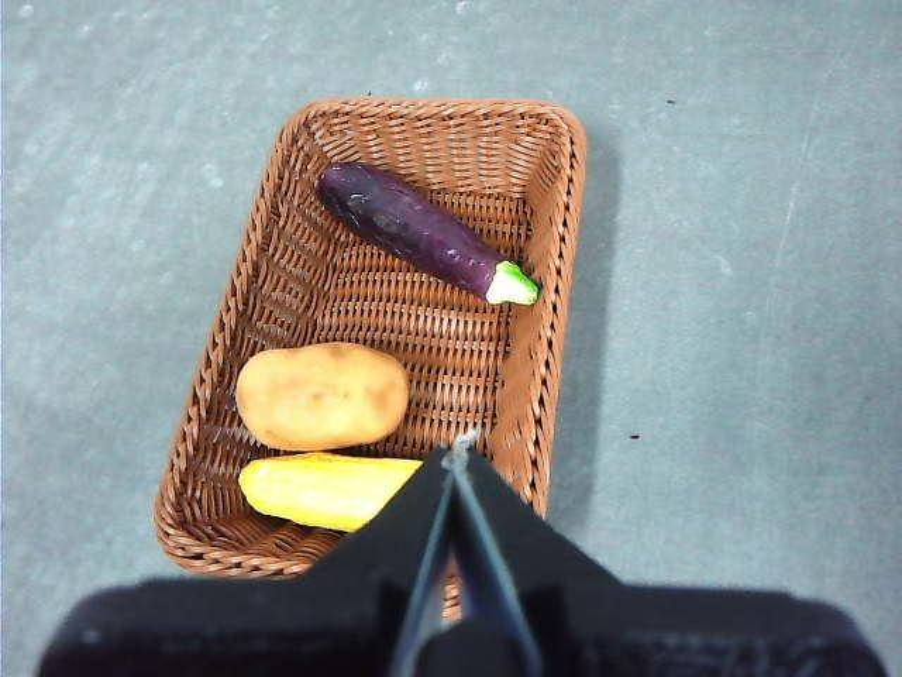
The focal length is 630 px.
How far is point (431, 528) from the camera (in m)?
0.094
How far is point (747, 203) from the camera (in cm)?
40.8
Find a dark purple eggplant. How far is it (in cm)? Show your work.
Pixel: (417, 229)
Opposite edges: (411, 262), (446, 211)
Apparent size = sqrt((446 - 411)^2 + (262 - 211)^2) = 62 px
Real size: about 3.7 cm
Distance from the camera = focal length * real size / apparent size = 630 * 3.7 / 62 = 37.6 cm
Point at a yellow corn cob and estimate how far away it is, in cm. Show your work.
Pixel: (327, 490)
Opposite edges: (326, 528), (331, 454)
Apparent size = sqrt((331 - 326)^2 + (528 - 454)^2) = 74 px
Real size: about 3.7 cm
Distance from the camera = focal length * real size / apparent size = 630 * 3.7 / 74 = 31.5 cm
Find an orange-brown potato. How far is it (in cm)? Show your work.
Pixel: (323, 397)
Opposite edges: (238, 406), (408, 386)
Apparent size = sqrt((408 - 238)^2 + (406 - 386)^2) = 171 px
Real size: about 8.9 cm
Distance from the camera = focal length * real size / apparent size = 630 * 8.9 / 171 = 32.8 cm
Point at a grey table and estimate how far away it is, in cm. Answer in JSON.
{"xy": [733, 282], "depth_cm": 38.9}
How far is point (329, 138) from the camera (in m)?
0.415
